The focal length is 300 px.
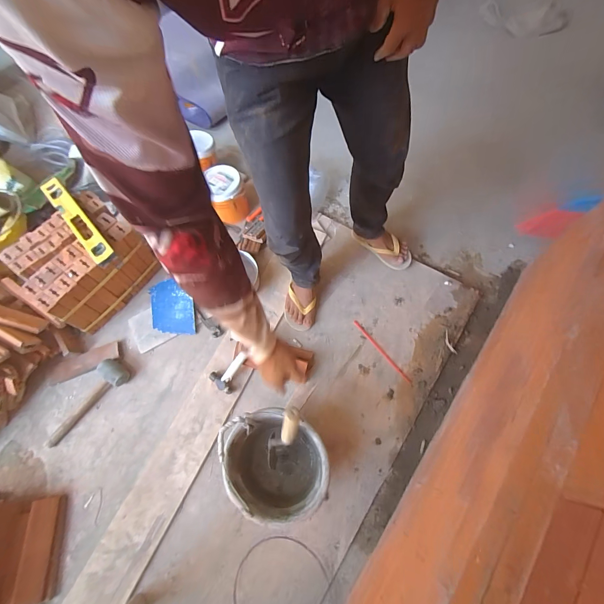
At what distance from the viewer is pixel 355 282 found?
112.5cm

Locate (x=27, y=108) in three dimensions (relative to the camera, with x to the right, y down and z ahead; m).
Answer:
(-1.414, -1.002, 1.565)

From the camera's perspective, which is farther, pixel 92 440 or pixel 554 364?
pixel 92 440

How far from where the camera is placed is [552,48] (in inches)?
63.89

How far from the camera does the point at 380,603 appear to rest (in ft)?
1.928

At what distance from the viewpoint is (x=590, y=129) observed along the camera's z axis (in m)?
1.515

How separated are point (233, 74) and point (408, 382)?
2.920ft

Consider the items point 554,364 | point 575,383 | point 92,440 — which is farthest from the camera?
point 92,440

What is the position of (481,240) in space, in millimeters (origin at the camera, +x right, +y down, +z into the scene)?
(685, -234, 1160)

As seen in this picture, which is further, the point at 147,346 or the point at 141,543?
the point at 147,346

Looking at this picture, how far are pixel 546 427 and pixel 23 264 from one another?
4.400 ft

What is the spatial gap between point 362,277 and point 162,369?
766 mm

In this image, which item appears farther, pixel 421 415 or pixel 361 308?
pixel 361 308

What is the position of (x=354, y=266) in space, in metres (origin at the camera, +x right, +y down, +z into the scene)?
(0.199, -0.133, 1.152)

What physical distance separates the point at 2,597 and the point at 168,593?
1.271ft

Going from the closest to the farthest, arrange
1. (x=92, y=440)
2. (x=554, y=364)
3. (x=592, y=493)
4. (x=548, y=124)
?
(x=592, y=493) → (x=554, y=364) → (x=92, y=440) → (x=548, y=124)

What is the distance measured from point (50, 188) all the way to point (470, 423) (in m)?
1.437

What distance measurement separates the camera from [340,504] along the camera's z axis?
0.824m

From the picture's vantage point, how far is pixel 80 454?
3.023ft

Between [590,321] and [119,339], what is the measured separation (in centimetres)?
123.6

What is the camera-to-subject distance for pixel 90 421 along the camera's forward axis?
0.959 meters

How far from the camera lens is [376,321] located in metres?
1.038

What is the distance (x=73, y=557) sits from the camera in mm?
807
